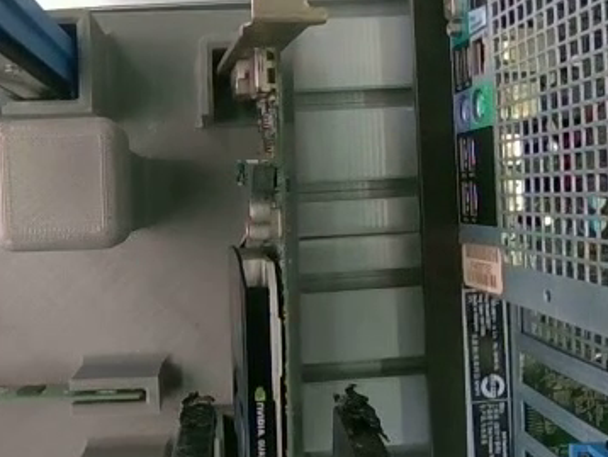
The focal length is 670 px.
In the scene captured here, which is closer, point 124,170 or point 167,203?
point 124,170

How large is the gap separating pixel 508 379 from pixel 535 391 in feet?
0.065

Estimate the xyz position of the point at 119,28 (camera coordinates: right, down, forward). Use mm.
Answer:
(-79, -85, 278)

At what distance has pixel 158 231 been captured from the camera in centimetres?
28.3

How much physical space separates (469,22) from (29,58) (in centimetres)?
16.1

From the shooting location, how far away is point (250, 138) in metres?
0.286

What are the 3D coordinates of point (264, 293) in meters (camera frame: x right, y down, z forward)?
(-0.013, 0.020, 0.211)

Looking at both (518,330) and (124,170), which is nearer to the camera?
(124,170)

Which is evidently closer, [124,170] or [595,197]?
[124,170]

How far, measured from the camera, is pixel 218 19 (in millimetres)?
283

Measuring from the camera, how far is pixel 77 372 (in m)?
0.281

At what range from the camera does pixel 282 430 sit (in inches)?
8.44

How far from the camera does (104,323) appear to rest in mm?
282

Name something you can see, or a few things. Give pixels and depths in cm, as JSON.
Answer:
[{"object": "graphics card", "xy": [262, 394], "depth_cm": 21.2}]

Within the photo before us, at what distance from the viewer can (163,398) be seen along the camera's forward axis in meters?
0.285

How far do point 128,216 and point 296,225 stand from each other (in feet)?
0.488

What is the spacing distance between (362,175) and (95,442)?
16.3 centimetres

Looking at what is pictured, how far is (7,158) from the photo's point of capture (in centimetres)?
13.9
